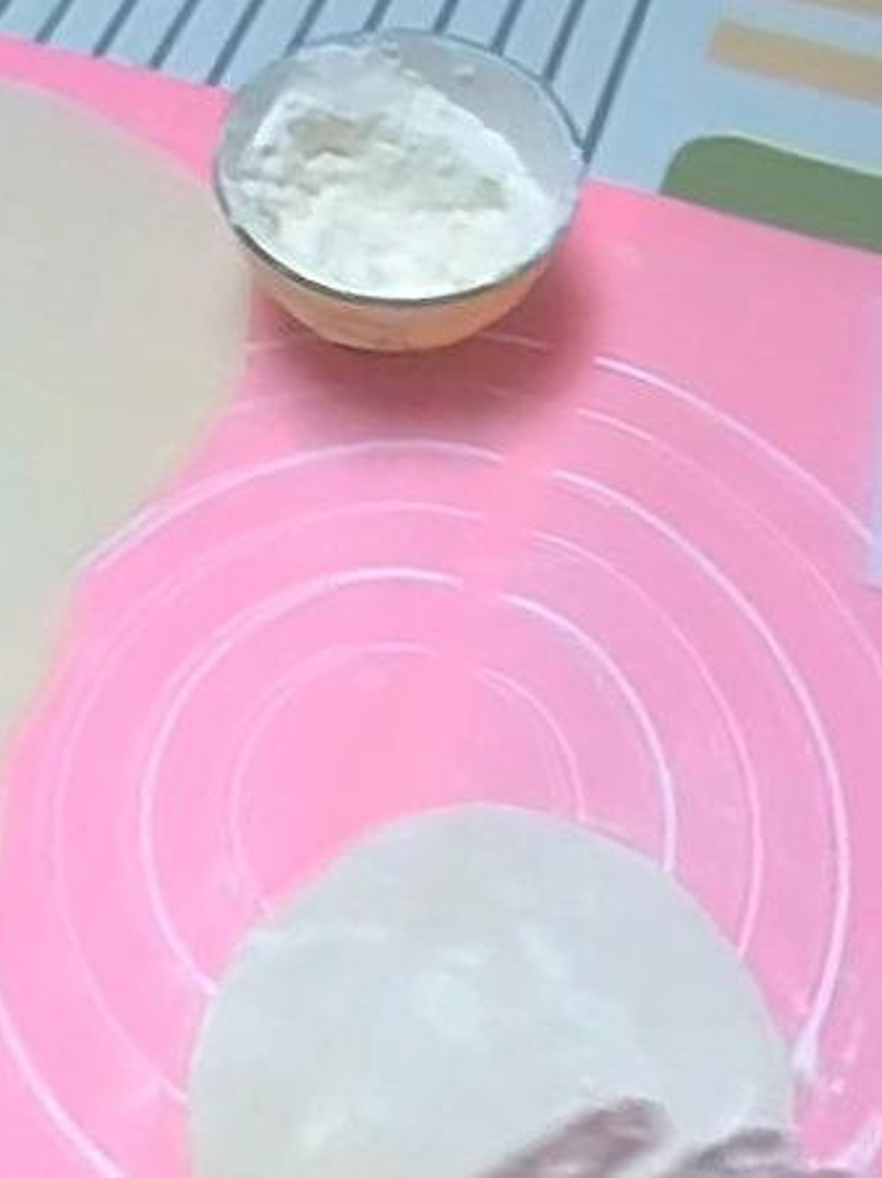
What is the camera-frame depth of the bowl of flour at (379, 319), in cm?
53.5
